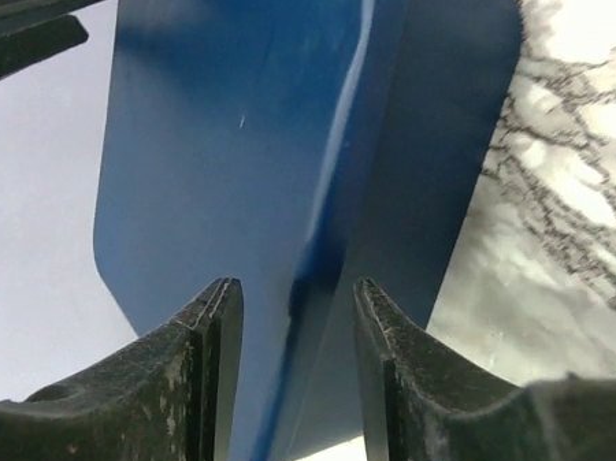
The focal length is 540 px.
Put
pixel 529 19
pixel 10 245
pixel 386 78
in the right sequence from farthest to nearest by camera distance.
pixel 10 245 → pixel 529 19 → pixel 386 78

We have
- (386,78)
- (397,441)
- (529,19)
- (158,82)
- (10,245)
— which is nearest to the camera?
(397,441)

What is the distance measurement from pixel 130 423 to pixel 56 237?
40.1cm

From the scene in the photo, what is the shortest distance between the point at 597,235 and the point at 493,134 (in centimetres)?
4.5

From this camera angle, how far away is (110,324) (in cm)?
47.5

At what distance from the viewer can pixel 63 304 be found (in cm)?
44.7

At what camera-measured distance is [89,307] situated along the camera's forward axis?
459 millimetres

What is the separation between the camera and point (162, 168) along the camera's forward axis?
0.224 meters

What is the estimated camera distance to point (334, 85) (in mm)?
131

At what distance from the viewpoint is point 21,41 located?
0.820 ft

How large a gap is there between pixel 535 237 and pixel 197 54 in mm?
130

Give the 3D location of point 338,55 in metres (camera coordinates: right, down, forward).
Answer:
(0.007, -0.042, 0.128)

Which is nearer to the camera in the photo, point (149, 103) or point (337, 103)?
point (337, 103)

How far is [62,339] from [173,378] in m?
0.426

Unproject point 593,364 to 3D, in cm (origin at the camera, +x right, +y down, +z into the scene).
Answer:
(8.0, 3.8, 14.9)

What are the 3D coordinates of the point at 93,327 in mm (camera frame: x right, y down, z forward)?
(-186, 84, 468)

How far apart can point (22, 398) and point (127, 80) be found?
0.335 metres

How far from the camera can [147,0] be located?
0.229 metres

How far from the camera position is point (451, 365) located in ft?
0.276

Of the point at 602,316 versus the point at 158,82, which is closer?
the point at 602,316

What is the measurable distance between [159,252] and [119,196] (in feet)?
0.192

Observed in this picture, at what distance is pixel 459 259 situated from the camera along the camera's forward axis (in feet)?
0.609
